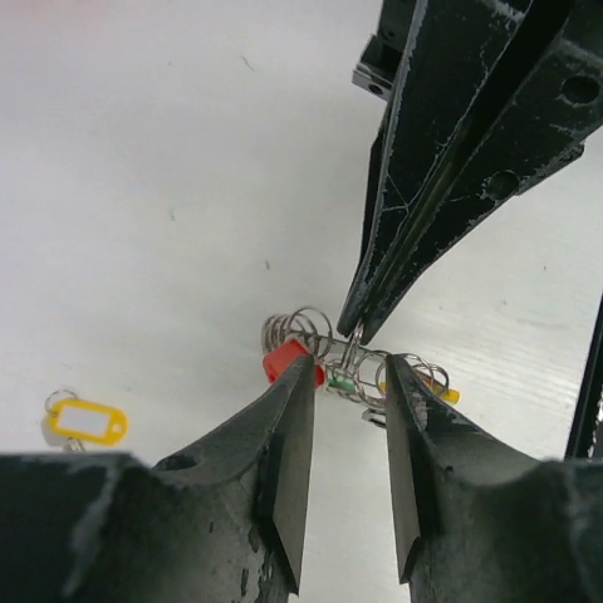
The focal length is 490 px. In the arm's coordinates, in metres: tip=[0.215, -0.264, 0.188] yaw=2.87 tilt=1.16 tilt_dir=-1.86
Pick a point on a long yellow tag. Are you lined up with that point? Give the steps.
Long yellow tag: at (81, 420)
Where the gripper would land, going straight down: (346, 404)
Gap right in the picture: about -0.167 m
Gap up in the picture: about -0.008 m
Picture right, in the arm's axes = (cos(yaw), sin(yaw)) = (cos(2.87), sin(2.87)) = (-0.963, 0.268)
Picture up, in the arm's axes = (-sin(yaw), cos(yaw)) = (-0.268, -0.963)
Move = gap right * picture right + gap up * picture up = -0.167 * (-0.963, 0.268) + (-0.008) * (-0.268, -0.963) = (0.163, -0.037) m
Goal = tip + move = (0.215, -0.264) + (0.163, -0.037) = (0.378, -0.301) m
Length of the move = sqrt(0.163^2 + (-0.037)^2) = 0.167 m
Lined up (within 0.02 m)? 0.167 >= 0.02, so no
